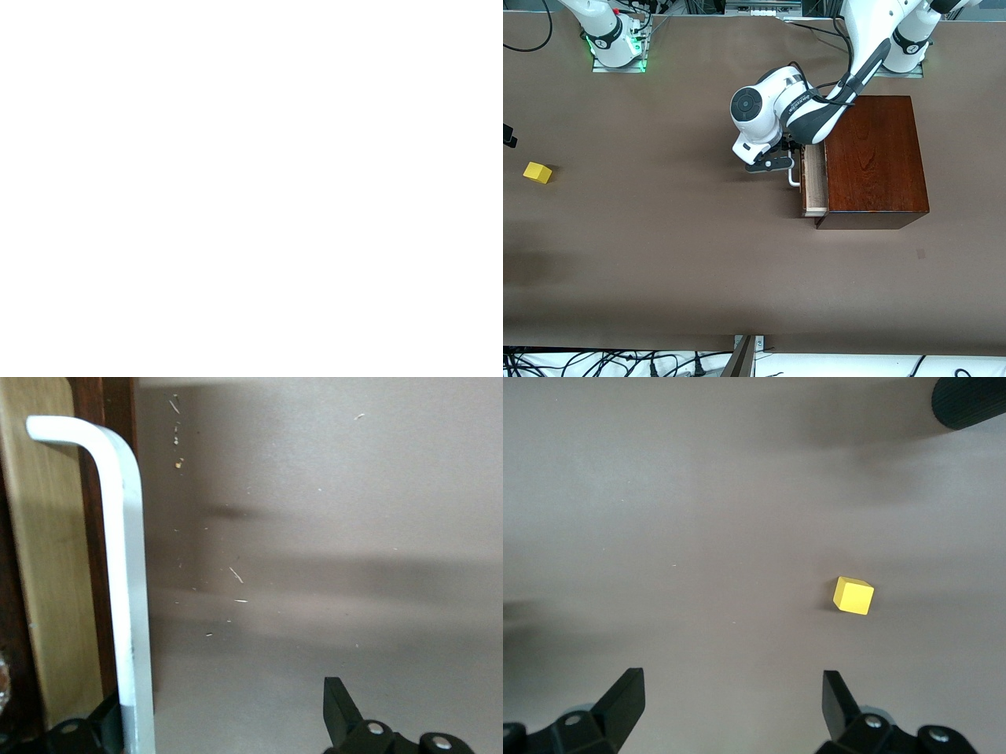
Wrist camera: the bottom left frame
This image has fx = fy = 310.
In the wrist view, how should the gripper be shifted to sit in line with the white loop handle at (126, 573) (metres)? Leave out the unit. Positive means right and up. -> [-0.037, 0.065]
